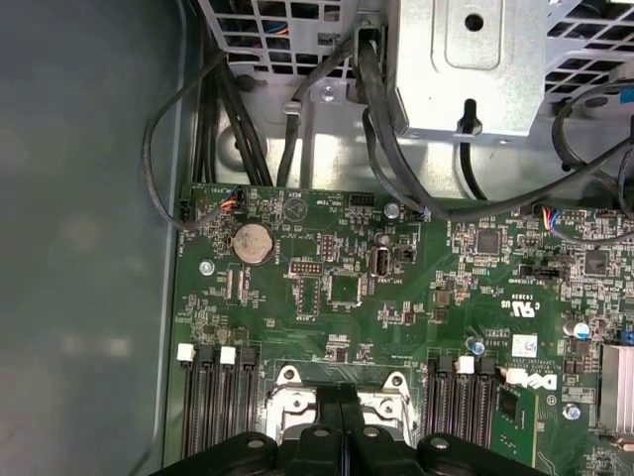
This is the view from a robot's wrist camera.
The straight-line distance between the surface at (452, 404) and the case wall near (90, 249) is 18.0 cm.
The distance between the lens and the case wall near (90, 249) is 12.9 cm.
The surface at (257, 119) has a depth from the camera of 22.5 cm.
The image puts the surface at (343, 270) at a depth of 20.5 cm.
